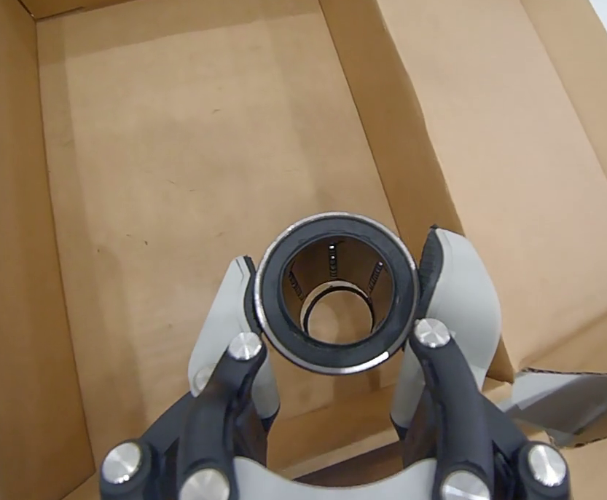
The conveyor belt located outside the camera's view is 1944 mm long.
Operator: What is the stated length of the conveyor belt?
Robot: 1944 mm
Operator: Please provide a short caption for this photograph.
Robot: Robotic gripper at work over cardboard packaging
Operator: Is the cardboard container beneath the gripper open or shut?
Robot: The cardboard container is open.
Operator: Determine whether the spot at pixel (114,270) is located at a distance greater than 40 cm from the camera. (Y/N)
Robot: N
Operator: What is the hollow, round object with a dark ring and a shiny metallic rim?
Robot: A cylindrical linear bearing
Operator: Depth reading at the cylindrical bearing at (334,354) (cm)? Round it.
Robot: 10 cm
